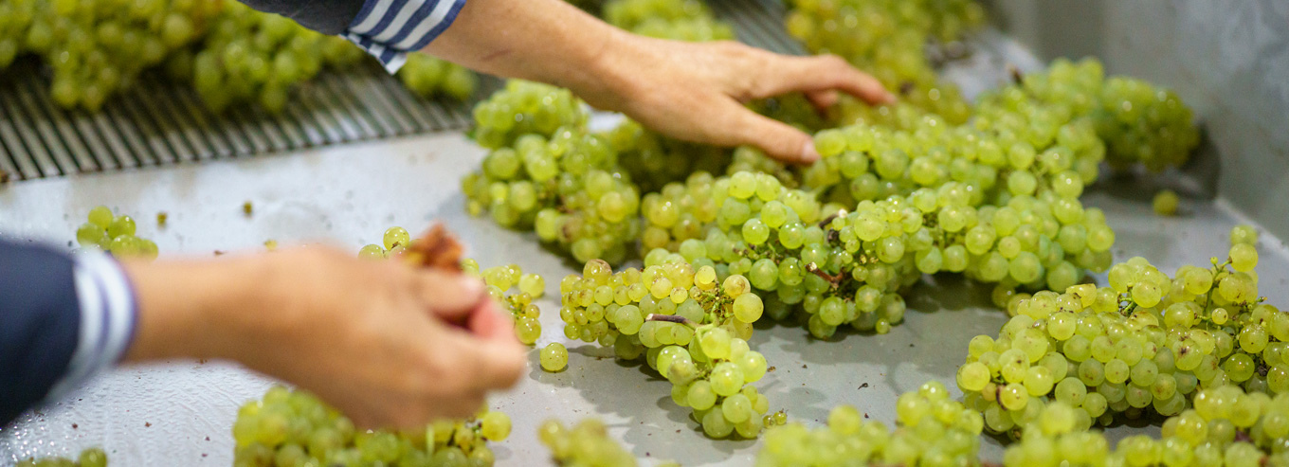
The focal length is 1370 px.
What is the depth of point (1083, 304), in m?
1.140
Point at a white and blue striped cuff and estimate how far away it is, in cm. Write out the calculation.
Position in the image: (99, 320)
Edge pixels: (80, 386), (111, 260)
Apparent size = √((111 - 80)² + (386 - 260)²) = 130 px
Actual size ≈ 7.5 cm
Depth = focal length × actual size / apparent size = 1370 × 7.5 / 130 = 79.0 cm
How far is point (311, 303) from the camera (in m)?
0.800
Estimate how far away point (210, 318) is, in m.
0.797
